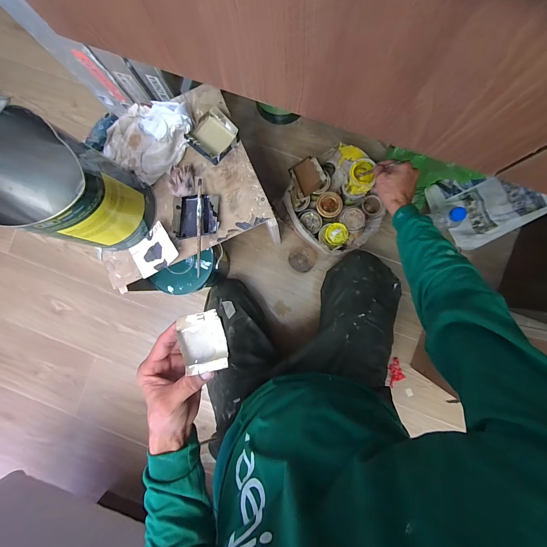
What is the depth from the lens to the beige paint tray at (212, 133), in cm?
52.9
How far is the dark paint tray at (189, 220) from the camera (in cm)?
52.3
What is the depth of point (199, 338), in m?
0.296
